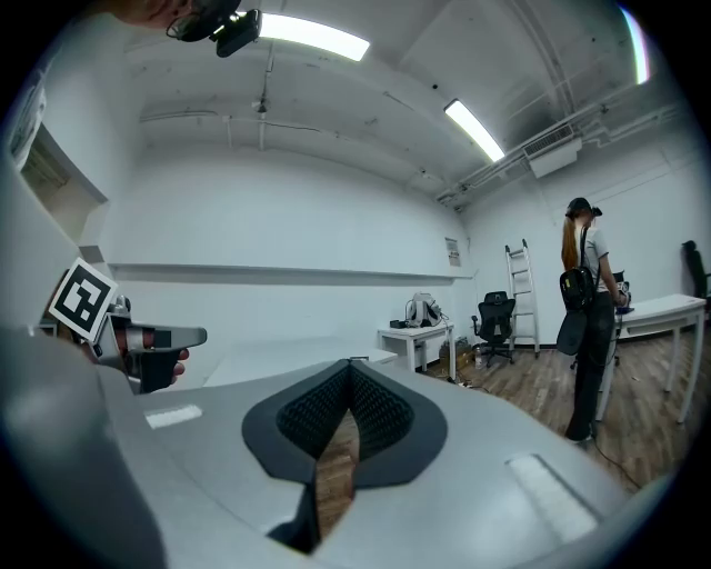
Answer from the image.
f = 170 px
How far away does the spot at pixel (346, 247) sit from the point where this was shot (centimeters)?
About 187.8 centimeters
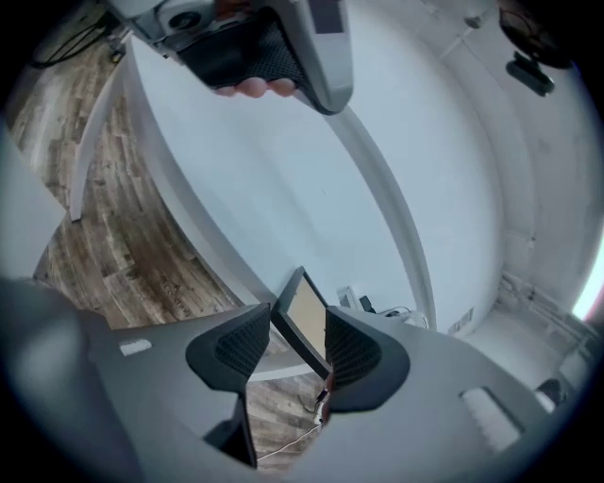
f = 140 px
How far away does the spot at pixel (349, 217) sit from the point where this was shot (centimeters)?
About 109.7 centimeters
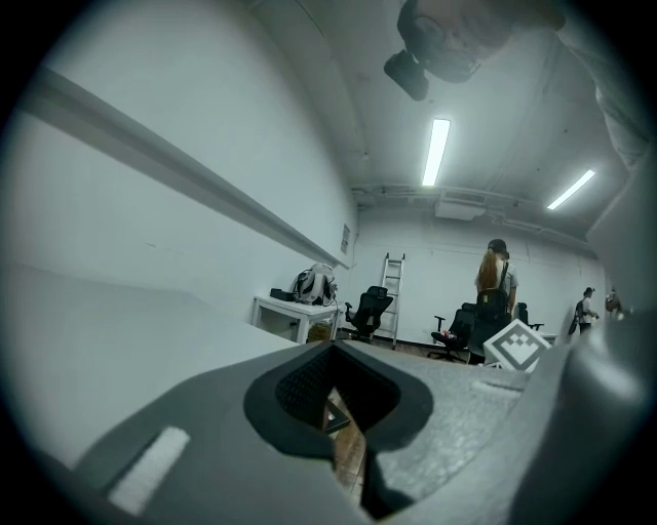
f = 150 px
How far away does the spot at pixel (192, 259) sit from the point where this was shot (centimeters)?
About 76.5 centimeters
